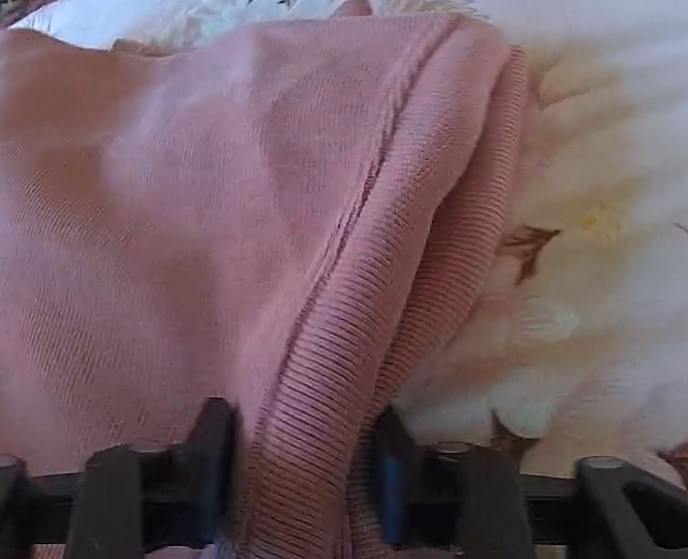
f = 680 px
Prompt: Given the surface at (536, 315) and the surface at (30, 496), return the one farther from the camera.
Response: surface at (536, 315)

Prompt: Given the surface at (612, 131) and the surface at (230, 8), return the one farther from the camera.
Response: surface at (230, 8)

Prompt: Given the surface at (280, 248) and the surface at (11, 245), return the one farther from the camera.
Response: surface at (11, 245)

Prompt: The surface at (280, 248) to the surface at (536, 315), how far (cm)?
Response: 6.1

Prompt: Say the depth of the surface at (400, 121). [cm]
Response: 14.6

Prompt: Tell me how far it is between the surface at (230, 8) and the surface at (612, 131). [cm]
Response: 19.0

